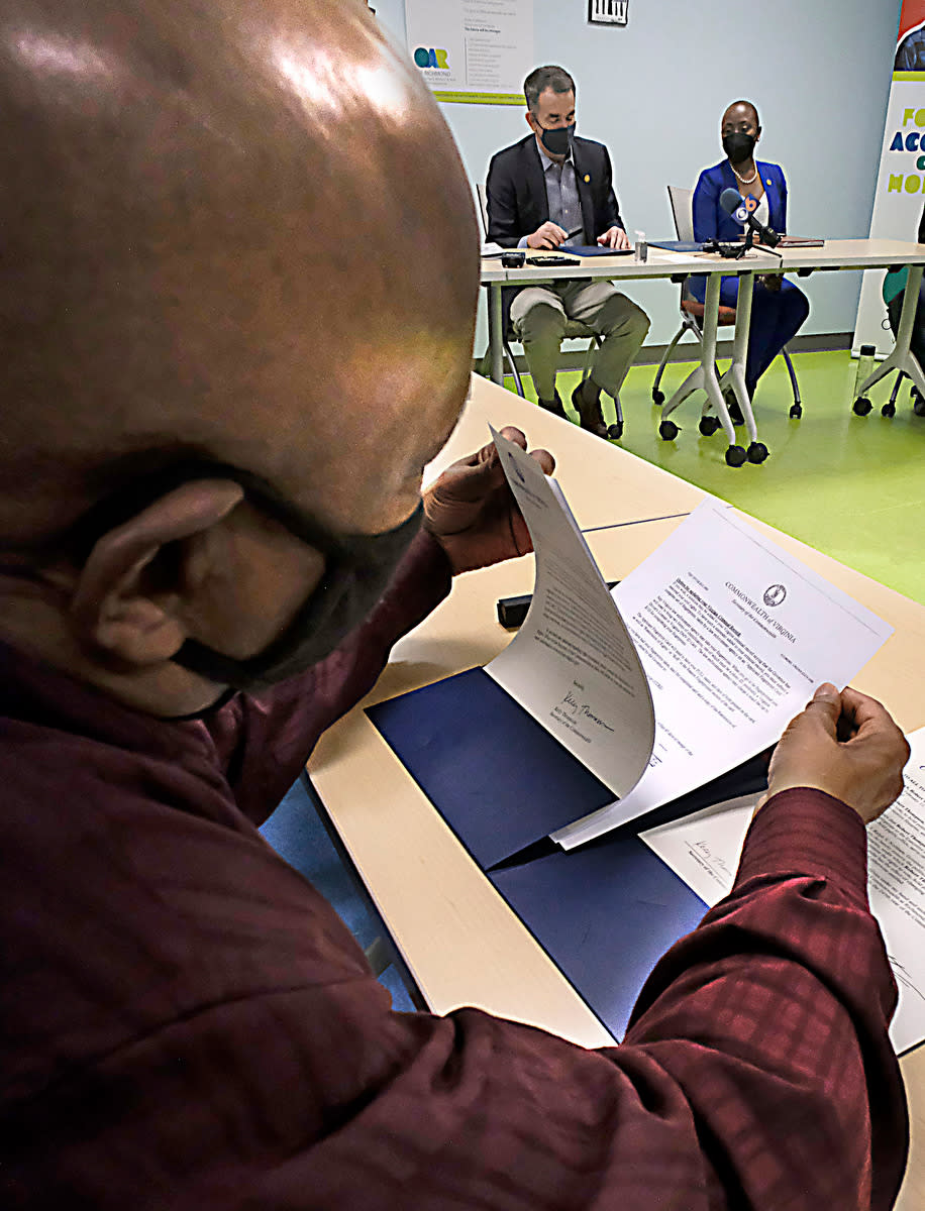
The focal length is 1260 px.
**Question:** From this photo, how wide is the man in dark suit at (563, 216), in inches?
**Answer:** Approx. 16.8 in

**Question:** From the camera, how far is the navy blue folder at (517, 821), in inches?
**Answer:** Approx. 33.8 in

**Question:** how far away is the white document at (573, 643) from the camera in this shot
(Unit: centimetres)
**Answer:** Approx. 94.9 cm

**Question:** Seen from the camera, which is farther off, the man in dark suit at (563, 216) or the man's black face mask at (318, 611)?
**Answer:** The man in dark suit

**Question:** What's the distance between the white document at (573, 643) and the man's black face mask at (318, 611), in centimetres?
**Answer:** Approx. 41.3 cm

